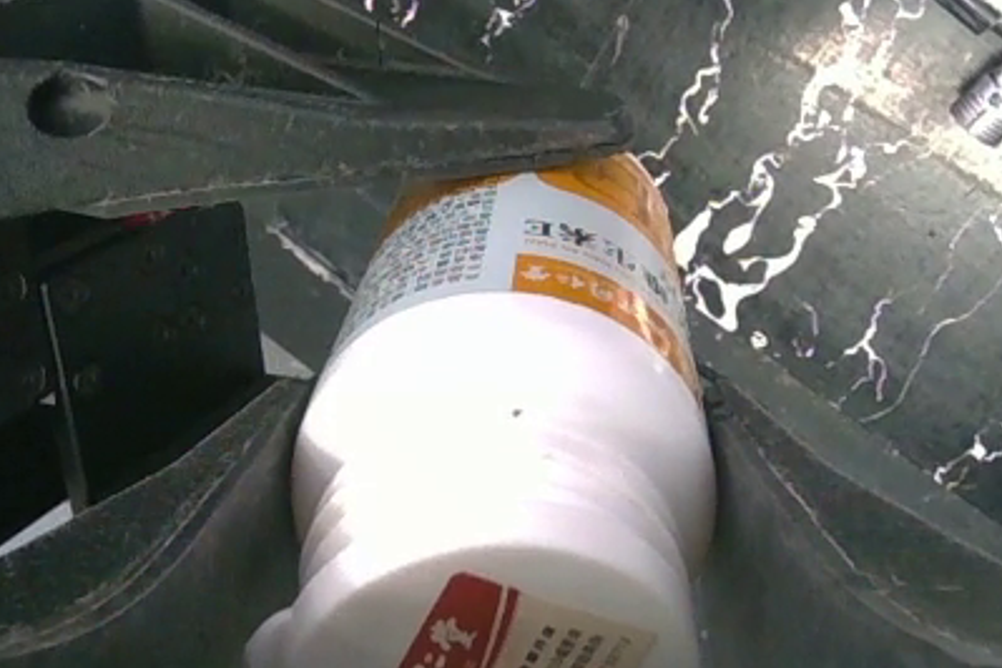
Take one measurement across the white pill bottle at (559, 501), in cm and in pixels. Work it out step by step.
Actual span: about 4.6 cm
Edge pixels: (296, 484), (712, 512)
Span in pixels = sqrt((712 - 296)^2 + (512 - 484)^2) = 417 px
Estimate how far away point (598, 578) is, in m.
0.100
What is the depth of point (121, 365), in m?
0.184
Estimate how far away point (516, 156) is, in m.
0.156
